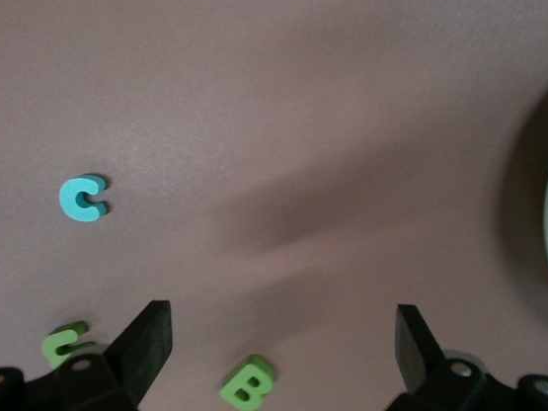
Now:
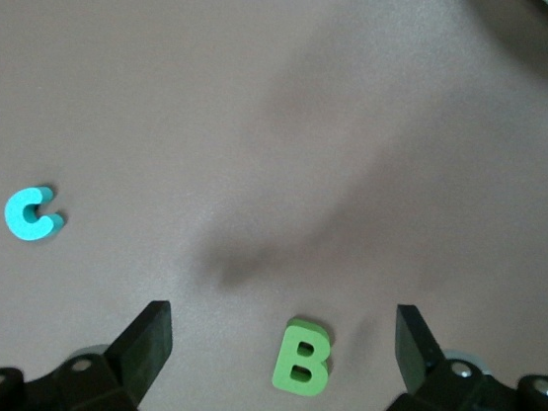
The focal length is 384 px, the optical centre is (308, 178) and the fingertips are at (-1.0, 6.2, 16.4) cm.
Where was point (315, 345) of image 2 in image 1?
[261, 382]
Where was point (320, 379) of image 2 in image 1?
[255, 403]
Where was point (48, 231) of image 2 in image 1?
[99, 215]
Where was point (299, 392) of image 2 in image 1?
[236, 405]
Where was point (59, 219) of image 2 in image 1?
[109, 206]
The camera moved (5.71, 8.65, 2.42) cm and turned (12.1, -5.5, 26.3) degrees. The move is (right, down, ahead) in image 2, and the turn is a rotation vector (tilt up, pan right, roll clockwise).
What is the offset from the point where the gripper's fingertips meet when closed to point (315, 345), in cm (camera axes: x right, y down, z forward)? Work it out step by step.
Match in image 1: (261, 382)
Lens distortion: small
Corrected for the turn = (261, 382) rotated by (-12.1, 5.5, -26.3) degrees = (423, 491)
Parallax in y = 491 - 345 = 146 px
Pixels from centre = 491 - 178 = 313 px
Depth = (focal length · move down - pixels from centre · move ahead) / parallax = (384 · 8.65 - 313 · 2.42) / 146 = (3321.6 - 757.46) / 146 = 2564.14 / 146 = 17.6 cm
Right of the camera = (x - centre x) · depth / focal length = (315 - 308) · 17.6 / 384 = 0.3 cm
Down from the camera = (y - centre y) · depth / focal length = (345 - 178) · 17.6 / 384 = 7.7 cm
From the fingertips = (right, down, depth) - fingertips = (0.3, 7.7, 17.6) - (-1.0, 6.2, 16.4) = (1.3, 1.5, 1.2) cm
Between the fingers? maybe
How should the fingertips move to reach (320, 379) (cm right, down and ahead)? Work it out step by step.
Match in image 1: (255, 403)
Lens distortion: small
Corrected for the turn = (255, 403) rotated by (-12.1, 5.5, -26.3) degrees = (429, 520)
Parallax in y = 520 - 379 = 141 px
Pixels from centre = 520 - 178 = 342 px
Depth = (focal length · move down - pixels from centre · move ahead) / parallax = (384 · 8.65 - 342 · 2.42) / 141 = (3321.6 - 827.64) / 141 = 2493.96 / 141 = 17.7 cm
Right of the camera = (x - centre x) · depth / focal length = (320 - 308) · 17.7 / 384 = 0.6 cm
Down from the camera = (y - centre y) · depth / focal length = (379 - 178) · 17.7 / 384 = 9.3 cm
From the fingertips = (right, down, depth) - fingertips = (0.6, 9.3, 17.7) - (-1.0, 6.2, 16.4) = (1.6, 3.1, 1.3) cm
Between the fingers? no
